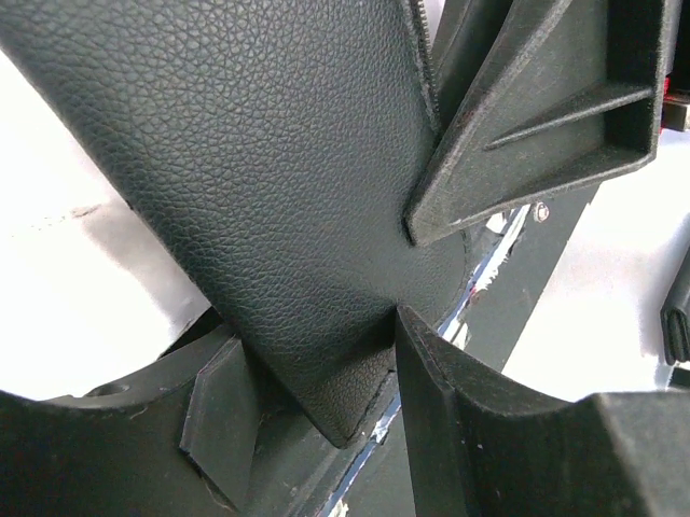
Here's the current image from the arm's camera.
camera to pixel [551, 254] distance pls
I'd say 27.3 centimetres.
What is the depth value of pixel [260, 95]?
Somewhere near 8.7 centimetres.
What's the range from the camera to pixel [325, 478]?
I'd estimate 15.7 centimetres.
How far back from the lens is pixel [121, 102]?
7.2 centimetres, roughly.
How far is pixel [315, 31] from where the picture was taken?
It's roughly 9.3 centimetres from the lens.
